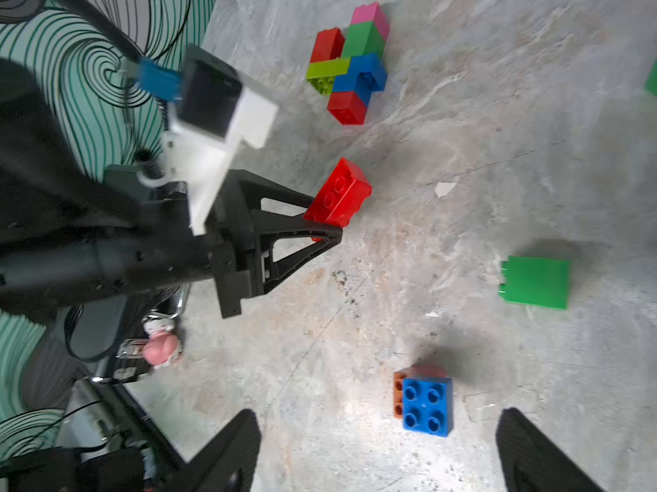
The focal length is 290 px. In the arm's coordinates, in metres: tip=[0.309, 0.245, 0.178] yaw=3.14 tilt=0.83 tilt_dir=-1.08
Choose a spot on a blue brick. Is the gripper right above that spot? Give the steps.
Blue brick: pixel (426, 398)
Going straight down, the gripper lands at: (470, 372)
Gap right in the picture ≈ -0.019 m
Gap up in the picture ≈ -0.011 m
Picture right, in the arm's axes = (cos(yaw), sin(yaw)) = (cos(3.14), sin(3.14)) = (-1.000, 0.002)
Picture up, in the arm's axes = (-sin(yaw), cos(yaw)) = (-0.002, -1.000)
Move = gap right × picture right + gap up × picture up = -0.019 × (-1.000, 0.002) + (-0.011) × (-0.002, -1.000) = (0.019, 0.011) m
Goal = tip + move = (0.309, 0.245) + (0.019, 0.011) = (0.328, 0.256) m
Length of the move = √(0.019² + 0.011²) = 0.022 m
Lined up (within 0.02 m)? 0.022 ≥ 0.02, so no
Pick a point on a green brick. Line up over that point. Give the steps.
Green brick: pixel (536, 276)
Going straight down, the gripper lands at: (470, 372)
Gap right in the picture ≈ 0.056 m
Gap up in the picture ≈ 0.066 m
Picture right, in the arm's axes = (cos(yaw), sin(yaw)) = (cos(3.14), sin(3.14)) = (-1.000, 0.002)
Picture up, in the arm's axes = (-sin(yaw), cos(yaw)) = (-0.002, -1.000)
Move = gap right × picture right + gap up × picture up = 0.056 × (-1.000, 0.002) + 0.066 × (-0.002, -1.000) = (-0.056, -0.066) m
Goal = tip + move = (0.309, 0.245) + (-0.056, -0.066) = (0.253, 0.179) m
Length of the move = √((-0.056)² + (-0.066)²) = 0.087 m
Already lined up (within 0.02 m)? 0.087 ≥ 0.02, so no
